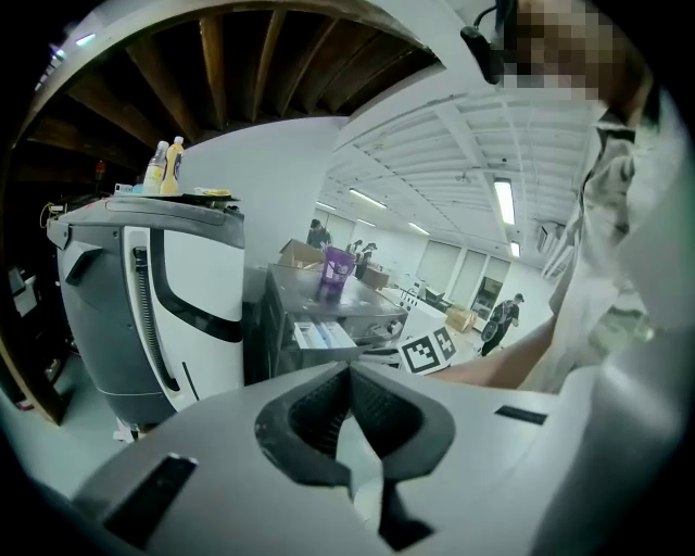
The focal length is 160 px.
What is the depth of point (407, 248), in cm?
640.8
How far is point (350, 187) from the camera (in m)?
4.282
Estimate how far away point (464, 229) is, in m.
4.150
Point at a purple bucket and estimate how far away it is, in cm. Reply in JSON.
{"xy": [339, 265], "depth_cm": 83.2}
